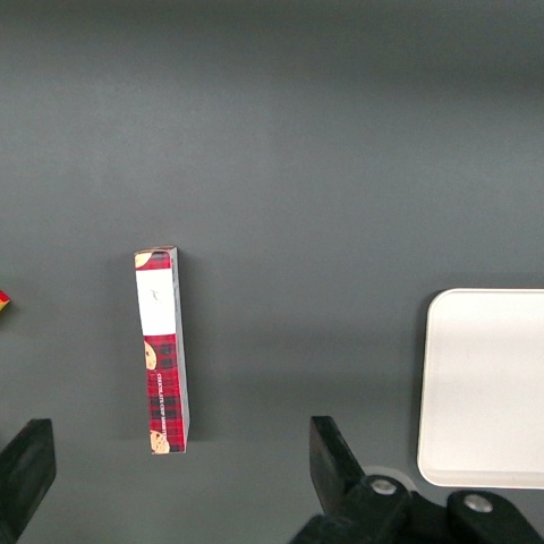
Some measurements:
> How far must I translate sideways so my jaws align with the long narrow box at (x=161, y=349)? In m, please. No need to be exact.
left 0.04 meters
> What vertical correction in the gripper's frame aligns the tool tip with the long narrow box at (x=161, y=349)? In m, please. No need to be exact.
down 0.08 meters
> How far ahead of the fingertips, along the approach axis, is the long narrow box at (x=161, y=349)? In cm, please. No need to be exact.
32 centimeters
